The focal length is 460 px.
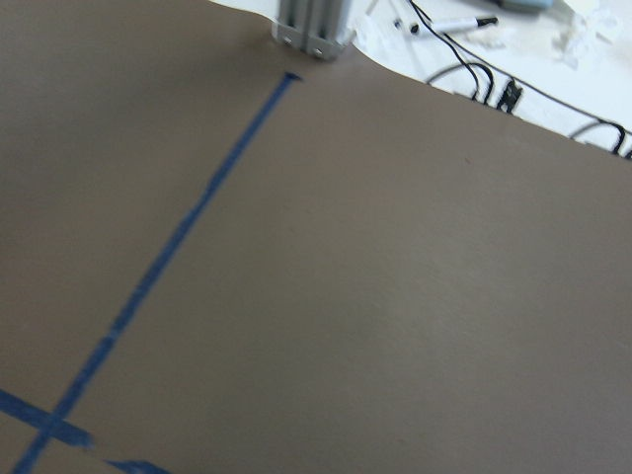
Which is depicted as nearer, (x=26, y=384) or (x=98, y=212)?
(x=26, y=384)

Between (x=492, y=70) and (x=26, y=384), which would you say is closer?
(x=26, y=384)

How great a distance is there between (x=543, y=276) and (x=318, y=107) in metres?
0.244

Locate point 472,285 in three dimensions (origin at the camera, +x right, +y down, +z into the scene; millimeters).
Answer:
(121, 39, 355)

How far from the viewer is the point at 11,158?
0.357 m

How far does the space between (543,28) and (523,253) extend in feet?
1.631

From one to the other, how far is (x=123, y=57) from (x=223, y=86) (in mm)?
97

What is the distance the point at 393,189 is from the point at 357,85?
12.3cm

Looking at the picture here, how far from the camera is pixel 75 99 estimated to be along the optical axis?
1.290 ft

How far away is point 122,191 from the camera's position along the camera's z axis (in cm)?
35.6

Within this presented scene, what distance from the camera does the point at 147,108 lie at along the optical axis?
0.399 meters

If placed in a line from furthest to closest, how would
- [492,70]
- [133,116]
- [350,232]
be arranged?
[492,70] → [133,116] → [350,232]

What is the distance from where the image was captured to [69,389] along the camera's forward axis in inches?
11.14

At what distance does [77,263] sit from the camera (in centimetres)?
32.3

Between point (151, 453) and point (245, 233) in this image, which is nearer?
point (151, 453)

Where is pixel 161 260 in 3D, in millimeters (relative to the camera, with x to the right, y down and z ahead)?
(-114, 18, 333)

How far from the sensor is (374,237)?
0.365 m

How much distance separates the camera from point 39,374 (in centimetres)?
28.5

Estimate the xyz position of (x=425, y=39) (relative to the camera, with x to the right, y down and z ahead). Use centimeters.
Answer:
(15.2, -27.6, 64.5)

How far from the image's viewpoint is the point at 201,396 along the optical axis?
0.956 feet

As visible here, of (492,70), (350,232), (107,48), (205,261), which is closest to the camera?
(205,261)

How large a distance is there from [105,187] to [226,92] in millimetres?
140

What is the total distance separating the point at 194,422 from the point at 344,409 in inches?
3.75
